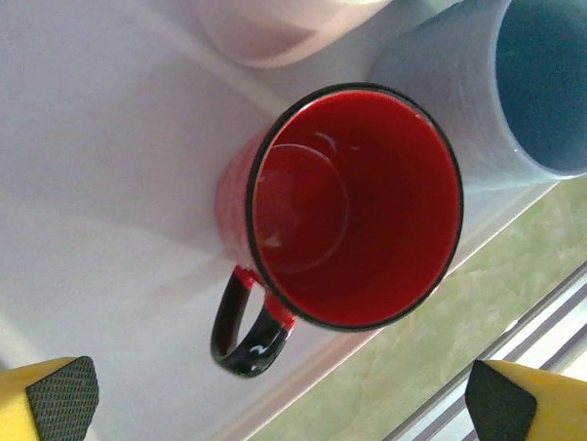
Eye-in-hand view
What's the sideways correction so the jaws line up with the white tray at x=106, y=116?
A: left 8.5 cm
B: right 8.5 cm
Answer:
A
how much further forward from fingertips to the red cup at x=340, y=202
A: 2.0 cm
B: 3.7 cm
C: 6.9 cm
D: 13.0 cm
Answer:
D
In a straight line, how far is the white cup at x=258, y=33 from the fingertips?
A: 11.8 cm
B: 8.2 cm
C: 5.7 cm
Answer:
A
The red cup at x=340, y=202, left of the hand or right of it?
A: left
B: right
Answer:
B
